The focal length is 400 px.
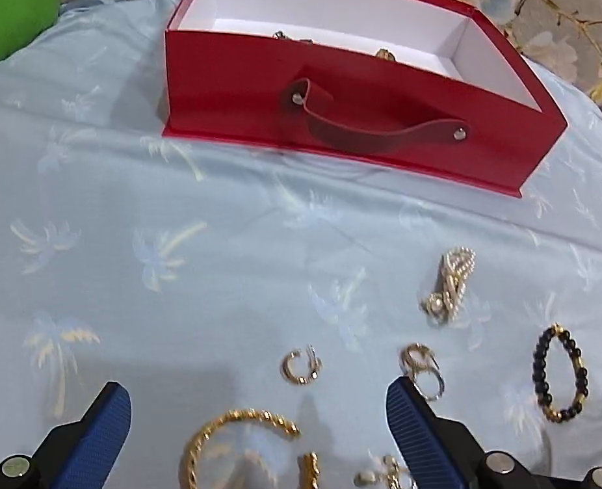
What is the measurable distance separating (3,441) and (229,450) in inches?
4.26

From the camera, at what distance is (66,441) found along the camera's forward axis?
72 millimetres

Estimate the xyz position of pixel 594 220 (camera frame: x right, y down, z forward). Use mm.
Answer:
(336, -34, 366)

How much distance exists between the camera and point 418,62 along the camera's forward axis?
451mm

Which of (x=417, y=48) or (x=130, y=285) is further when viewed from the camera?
(x=417, y=48)

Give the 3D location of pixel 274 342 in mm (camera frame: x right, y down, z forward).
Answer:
(-13, 49, 197)

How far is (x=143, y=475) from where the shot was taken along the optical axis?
0.460ft

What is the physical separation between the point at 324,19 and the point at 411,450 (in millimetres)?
479

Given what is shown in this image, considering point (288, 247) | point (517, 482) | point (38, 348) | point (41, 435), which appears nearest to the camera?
point (517, 482)

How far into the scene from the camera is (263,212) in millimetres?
251

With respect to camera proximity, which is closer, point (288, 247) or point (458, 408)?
point (458, 408)

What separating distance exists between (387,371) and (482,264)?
11.8 centimetres

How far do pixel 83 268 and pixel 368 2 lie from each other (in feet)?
1.409

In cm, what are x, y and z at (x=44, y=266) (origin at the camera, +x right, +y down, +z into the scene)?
(-14.5, 1.1, 19.4)

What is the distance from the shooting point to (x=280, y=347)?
196 mm

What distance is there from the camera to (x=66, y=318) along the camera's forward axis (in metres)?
0.179

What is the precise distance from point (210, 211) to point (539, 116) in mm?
264

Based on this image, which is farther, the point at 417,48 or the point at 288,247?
the point at 417,48

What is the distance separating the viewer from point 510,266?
0.270m

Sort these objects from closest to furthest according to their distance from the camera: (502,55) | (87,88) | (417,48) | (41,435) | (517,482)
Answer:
(517,482)
(41,435)
(87,88)
(502,55)
(417,48)

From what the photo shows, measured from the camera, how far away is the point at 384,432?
0.177 m

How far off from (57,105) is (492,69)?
44.9 cm

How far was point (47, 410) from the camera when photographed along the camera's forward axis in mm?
146
